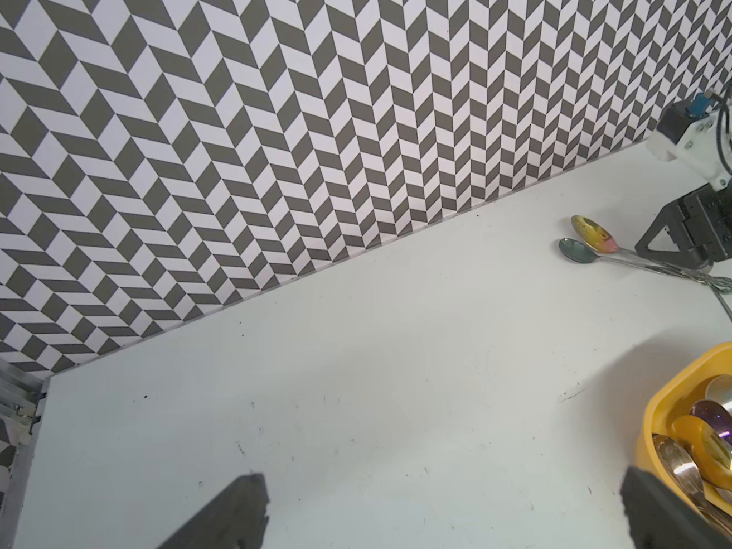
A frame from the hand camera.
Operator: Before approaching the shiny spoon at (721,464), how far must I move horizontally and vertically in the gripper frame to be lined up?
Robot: Right by 24.6 cm, then down by 18.4 cm
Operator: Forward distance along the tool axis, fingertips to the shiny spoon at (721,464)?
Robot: 13.8 cm
